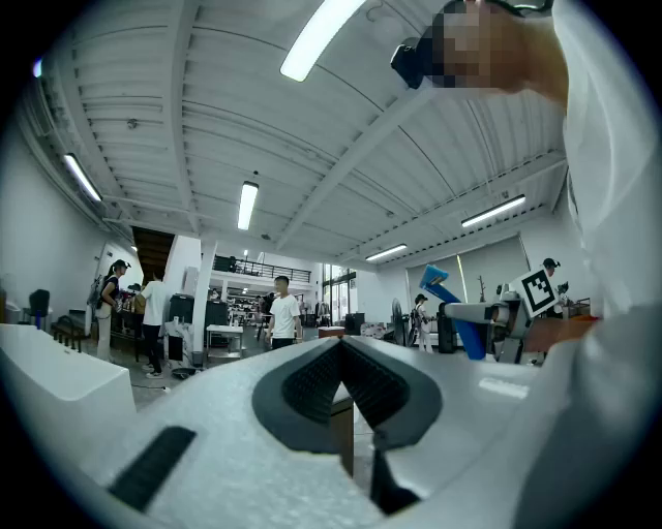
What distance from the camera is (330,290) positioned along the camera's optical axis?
5.444m

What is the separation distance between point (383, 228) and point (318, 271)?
9.886ft

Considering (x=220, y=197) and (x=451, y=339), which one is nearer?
(x=220, y=197)

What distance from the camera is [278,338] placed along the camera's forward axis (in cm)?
205.2

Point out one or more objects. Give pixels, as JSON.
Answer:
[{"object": "squeegee", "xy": [470, 336]}]

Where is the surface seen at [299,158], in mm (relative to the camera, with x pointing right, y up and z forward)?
(-402, 1238, 1632)

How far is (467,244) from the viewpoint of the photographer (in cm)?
339.0

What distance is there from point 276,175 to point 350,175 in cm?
97.9

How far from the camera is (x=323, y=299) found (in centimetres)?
549.0

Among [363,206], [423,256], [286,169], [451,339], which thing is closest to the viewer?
[286,169]

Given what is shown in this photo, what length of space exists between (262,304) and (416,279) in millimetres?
4870

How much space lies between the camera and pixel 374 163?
1.701m

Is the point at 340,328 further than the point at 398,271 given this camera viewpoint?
No

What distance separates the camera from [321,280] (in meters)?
5.487

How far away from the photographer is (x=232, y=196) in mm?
2183

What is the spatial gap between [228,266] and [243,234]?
2.522 m

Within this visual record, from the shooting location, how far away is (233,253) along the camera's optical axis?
513.7 cm

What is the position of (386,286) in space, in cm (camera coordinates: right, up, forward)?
(178.5, -81.9, 506.5)
